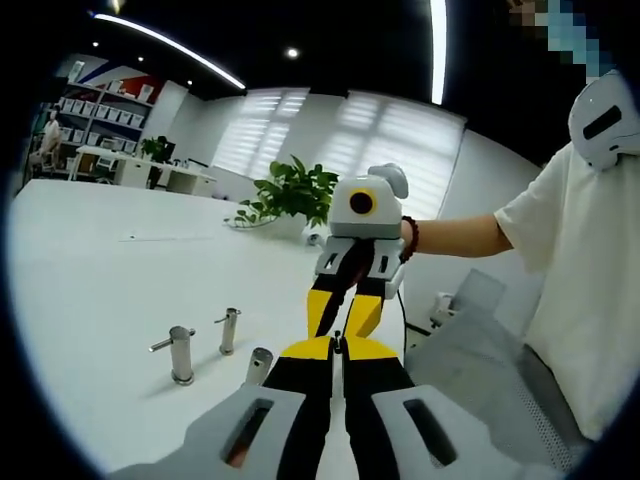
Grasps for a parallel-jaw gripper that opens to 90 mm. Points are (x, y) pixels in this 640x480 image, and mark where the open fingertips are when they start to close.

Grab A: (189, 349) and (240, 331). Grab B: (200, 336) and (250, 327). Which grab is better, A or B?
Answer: B

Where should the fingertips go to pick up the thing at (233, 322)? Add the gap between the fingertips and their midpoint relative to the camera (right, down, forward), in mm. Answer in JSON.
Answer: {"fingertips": [[218, 320], [235, 343]], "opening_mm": 40, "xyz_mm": [-123, 99, 203]}

